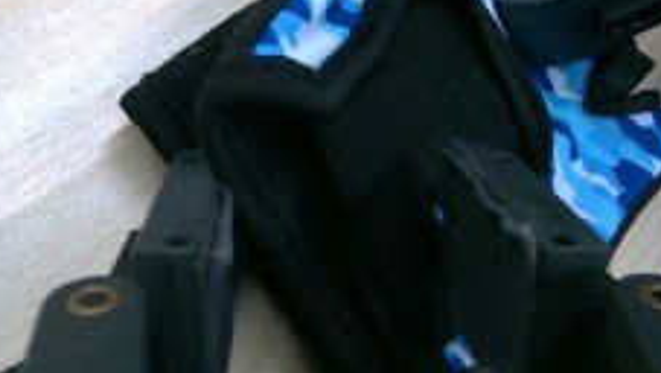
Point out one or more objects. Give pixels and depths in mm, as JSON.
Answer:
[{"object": "glove", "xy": [374, 222], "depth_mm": 92}]

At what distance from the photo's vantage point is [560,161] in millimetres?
140

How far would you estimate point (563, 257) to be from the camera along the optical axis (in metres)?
0.069

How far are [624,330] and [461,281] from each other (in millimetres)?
29

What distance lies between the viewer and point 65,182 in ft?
0.337

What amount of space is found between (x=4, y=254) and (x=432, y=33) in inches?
3.11

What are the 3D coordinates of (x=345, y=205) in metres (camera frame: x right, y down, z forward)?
(0.002, 0.003, 0.090)

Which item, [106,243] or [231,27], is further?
[231,27]

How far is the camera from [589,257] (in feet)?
0.227

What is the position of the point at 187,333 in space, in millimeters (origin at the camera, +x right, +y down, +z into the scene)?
(-16, 16, 70)

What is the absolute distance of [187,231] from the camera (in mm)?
72

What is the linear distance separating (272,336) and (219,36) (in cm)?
5.7

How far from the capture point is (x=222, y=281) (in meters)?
0.074

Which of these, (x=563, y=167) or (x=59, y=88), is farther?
(x=563, y=167)

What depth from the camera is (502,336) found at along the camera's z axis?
0.260 feet

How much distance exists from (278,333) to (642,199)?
0.088 m

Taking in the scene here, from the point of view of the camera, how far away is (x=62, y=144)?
0.343ft
